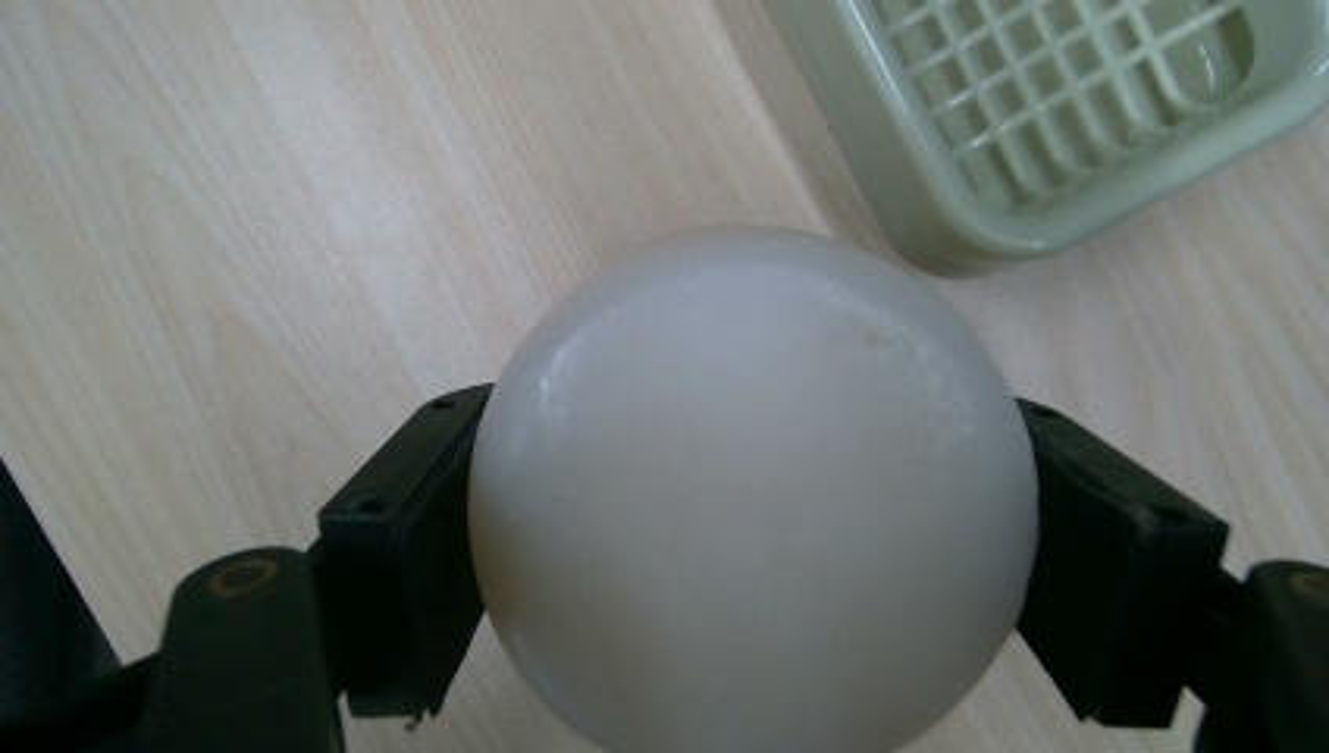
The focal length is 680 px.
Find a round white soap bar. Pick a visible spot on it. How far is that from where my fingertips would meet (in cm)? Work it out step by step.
Where the fingertips would meet: at (717, 415), depth ≈ 11.2 cm
Round white soap bar: at (753, 487), depth ≈ 6.9 cm
Ahead = object depth - fingertip depth = 6.9 - 11.2 = -4.3 cm
Right of the fingertips ≈ 0.0 cm
Down from the fingertips ≈ 0.5 cm
Total distance = sqrt(ahead^2 + right^2 + down^2) = sqrt((-4.3)^2 + 0.0^2 + 0.5^2) = 4.3 cm
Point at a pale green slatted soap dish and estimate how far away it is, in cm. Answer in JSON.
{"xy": [1026, 114], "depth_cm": 14.8}
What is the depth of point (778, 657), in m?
0.072
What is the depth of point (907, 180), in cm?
14.0
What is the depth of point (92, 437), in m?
0.172
